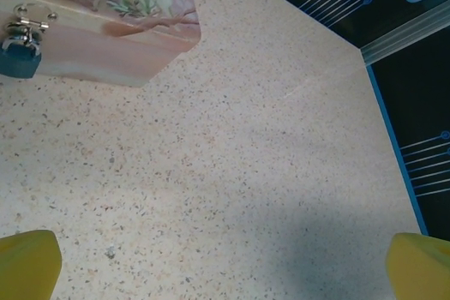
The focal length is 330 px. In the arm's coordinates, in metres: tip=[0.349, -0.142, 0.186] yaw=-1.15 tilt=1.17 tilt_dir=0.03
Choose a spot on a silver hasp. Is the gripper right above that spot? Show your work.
Silver hasp: pixel (27, 22)
Where the gripper would land: (32, 287)
Error right in the image ≈ -0.061 m
Error up in the image ≈ 0.133 m
Image right, in the arm's axes = (cos(yaw), sin(yaw)) = (cos(-1.15), sin(-1.15)) = (0.408, -0.913)
Image up, in the arm's axes = (-sin(yaw), cos(yaw)) = (0.913, 0.408)
Move = error right * image right + error up * image up = -0.061 * (0.408, -0.913) + 0.133 * (0.913, 0.408) = (0.097, 0.110) m
Target = tip + move = (0.349, -0.142) + (0.097, 0.110) = (0.446, -0.032) m
Length of the move = sqrt(0.097^2 + 0.110^2) = 0.147 m
Lined up (within 0.02 m)? 0.147 >= 0.02, so no
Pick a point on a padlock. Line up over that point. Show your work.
Padlock: pixel (18, 58)
Where the gripper would land: (32, 287)
Error right in the image ≈ -0.057 m
Error up in the image ≈ 0.127 m
Image right, in the arm's axes = (cos(yaw), sin(yaw)) = (cos(-1.15), sin(-1.15)) = (0.408, -0.913)
Image up, in the arm's axes = (-sin(yaw), cos(yaw)) = (0.913, 0.408)
Move = error right * image right + error up * image up = -0.057 * (0.408, -0.913) + 0.127 * (0.913, 0.408) = (0.093, 0.104) m
Target = tip + move = (0.349, -0.142) + (0.093, 0.104) = (0.442, -0.038) m
Length of the move = sqrt(0.093^2 + 0.104^2) = 0.140 m
Lined up before moving (within 0.02 m)? 0.140 >= 0.02, so no
